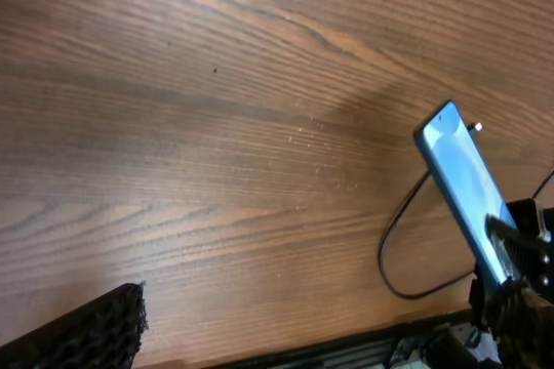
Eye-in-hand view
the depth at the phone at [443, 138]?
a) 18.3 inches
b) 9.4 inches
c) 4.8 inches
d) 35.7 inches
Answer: b) 9.4 inches
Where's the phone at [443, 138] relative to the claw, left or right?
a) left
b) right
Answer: b) right
